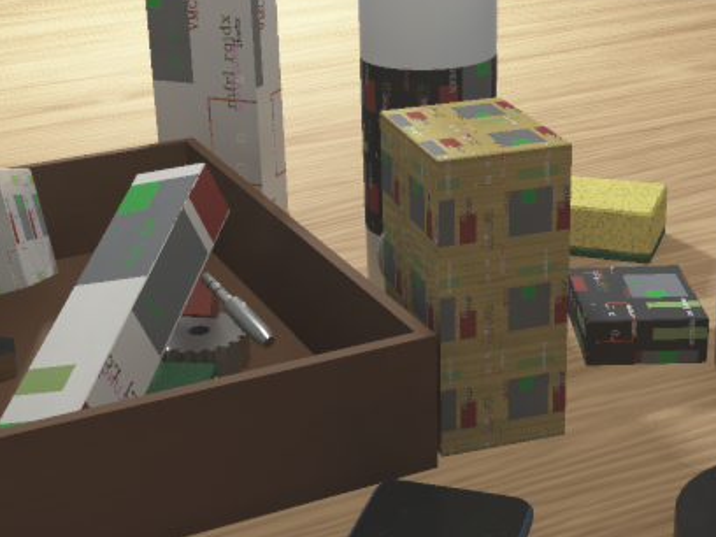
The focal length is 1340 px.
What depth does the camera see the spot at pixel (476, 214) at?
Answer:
Roughly 65.0 cm.
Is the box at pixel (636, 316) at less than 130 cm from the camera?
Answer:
Yes.
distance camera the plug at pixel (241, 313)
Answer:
Roughly 72.0 cm.
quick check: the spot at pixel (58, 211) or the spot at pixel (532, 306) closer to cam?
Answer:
The spot at pixel (532, 306).
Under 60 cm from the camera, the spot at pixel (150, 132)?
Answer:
No.
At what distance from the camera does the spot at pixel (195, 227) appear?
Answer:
Roughly 74.3 cm.
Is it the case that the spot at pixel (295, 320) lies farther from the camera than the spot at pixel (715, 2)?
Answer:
No.
